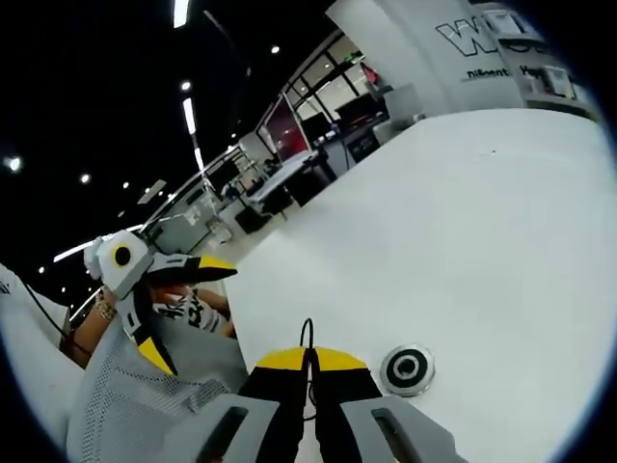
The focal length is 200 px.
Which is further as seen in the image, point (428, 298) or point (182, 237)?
point (182, 237)

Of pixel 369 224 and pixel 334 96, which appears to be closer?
pixel 369 224

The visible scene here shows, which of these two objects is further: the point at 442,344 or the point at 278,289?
the point at 278,289

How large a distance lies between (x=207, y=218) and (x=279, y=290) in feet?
16.867

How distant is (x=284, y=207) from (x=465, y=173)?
360.1 cm

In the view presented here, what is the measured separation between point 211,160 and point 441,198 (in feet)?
18.425

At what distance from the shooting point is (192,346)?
222 millimetres

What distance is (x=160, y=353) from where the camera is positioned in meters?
0.137

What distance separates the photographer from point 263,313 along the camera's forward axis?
30.2 centimetres

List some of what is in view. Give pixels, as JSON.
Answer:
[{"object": "thin black rubber ring", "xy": [308, 332]}]

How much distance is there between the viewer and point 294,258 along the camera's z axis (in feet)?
1.274

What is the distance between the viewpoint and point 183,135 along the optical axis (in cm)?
299.5

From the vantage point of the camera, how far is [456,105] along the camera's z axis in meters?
1.198

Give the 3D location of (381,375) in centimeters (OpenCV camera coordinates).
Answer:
(5.3, 9.8, 12.6)

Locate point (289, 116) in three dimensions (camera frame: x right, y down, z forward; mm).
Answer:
(-71, -442, 590)

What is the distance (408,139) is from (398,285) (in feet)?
2.257

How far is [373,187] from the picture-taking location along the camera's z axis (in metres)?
0.446

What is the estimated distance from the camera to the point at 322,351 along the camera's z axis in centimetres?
9.4
